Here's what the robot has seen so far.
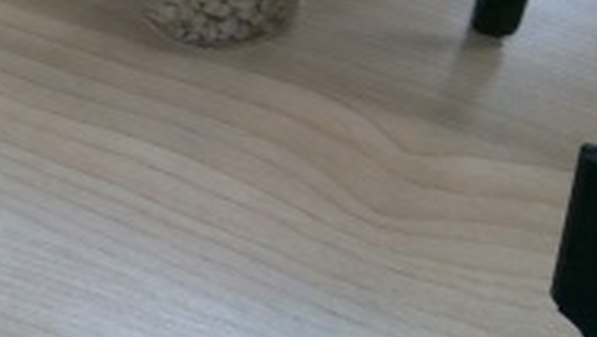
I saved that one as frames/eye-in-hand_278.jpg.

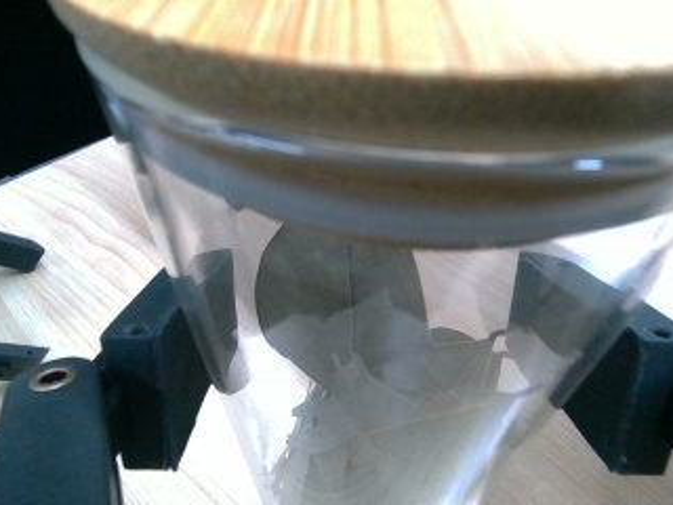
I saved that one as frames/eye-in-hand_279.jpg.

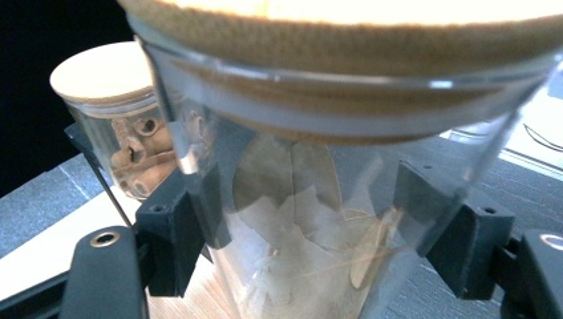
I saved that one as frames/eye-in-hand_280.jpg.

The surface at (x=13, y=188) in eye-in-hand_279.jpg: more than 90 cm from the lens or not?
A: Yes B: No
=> B
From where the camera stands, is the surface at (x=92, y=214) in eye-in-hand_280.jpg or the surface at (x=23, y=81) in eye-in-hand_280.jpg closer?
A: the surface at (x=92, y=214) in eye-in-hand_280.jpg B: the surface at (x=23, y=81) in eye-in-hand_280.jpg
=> A
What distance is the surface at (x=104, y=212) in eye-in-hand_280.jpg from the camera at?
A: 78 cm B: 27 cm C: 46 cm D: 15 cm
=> C
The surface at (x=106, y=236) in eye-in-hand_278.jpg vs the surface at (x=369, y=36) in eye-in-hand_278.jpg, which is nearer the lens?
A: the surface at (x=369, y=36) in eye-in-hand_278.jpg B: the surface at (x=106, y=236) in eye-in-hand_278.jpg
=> B
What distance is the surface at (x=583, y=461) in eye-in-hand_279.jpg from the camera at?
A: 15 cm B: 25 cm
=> B
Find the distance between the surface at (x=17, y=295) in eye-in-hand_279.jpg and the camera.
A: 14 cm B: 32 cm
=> B
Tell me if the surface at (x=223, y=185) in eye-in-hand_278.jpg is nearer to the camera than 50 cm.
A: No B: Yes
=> B
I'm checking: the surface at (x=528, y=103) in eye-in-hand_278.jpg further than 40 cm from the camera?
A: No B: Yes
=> A
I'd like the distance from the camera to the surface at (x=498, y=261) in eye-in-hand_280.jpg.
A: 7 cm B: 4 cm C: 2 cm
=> A
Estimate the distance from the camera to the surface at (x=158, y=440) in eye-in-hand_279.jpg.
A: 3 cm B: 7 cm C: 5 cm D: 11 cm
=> B
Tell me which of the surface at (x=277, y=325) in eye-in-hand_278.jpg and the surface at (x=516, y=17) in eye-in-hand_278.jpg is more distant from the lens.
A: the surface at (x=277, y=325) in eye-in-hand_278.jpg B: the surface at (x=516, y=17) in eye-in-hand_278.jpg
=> B
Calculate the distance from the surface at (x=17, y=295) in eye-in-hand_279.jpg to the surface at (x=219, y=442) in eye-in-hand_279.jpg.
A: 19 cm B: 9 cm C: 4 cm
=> A
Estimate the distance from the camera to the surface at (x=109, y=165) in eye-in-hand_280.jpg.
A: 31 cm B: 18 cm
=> B
